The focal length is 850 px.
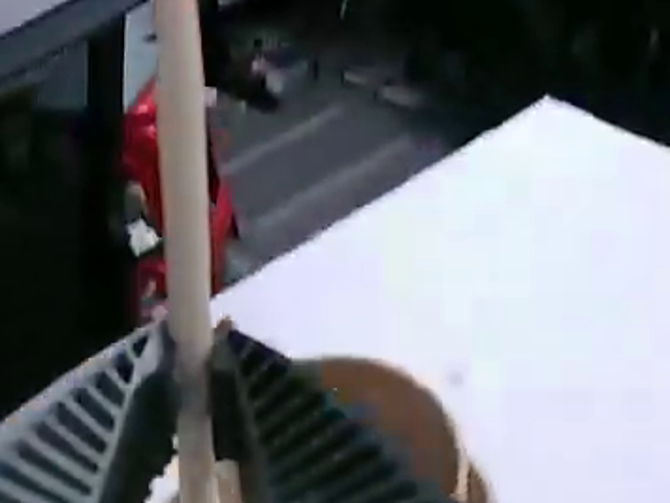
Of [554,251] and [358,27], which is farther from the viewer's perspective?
[358,27]

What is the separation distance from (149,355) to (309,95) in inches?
89.85

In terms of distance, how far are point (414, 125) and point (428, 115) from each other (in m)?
0.054

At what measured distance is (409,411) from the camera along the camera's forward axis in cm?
28.8

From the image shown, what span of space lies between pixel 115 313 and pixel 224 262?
3.161ft

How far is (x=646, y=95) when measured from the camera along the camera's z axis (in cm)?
216.0

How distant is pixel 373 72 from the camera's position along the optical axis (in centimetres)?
242.0

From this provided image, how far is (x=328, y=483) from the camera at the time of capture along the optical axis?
0.097 m

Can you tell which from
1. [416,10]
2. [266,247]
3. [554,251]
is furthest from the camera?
[416,10]

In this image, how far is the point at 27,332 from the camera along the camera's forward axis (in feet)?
2.394

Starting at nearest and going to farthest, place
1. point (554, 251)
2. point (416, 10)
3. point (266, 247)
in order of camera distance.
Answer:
point (554, 251), point (266, 247), point (416, 10)

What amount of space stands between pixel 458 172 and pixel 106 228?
315 mm

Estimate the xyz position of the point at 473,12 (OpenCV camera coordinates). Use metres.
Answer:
(0.346, -0.599, 2.146)

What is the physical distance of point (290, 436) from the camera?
103 millimetres

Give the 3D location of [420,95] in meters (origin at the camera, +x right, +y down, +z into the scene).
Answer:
(0.231, -0.422, 2.311)

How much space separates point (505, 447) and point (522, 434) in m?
0.014

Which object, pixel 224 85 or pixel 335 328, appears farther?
pixel 224 85

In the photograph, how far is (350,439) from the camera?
0.103 metres

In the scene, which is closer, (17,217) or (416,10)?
(17,217)

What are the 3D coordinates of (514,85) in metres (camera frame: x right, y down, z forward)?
(0.442, -0.411, 2.144)

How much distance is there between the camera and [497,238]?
0.627 metres

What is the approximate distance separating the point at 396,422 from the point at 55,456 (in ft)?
0.680

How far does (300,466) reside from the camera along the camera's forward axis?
0.325 feet
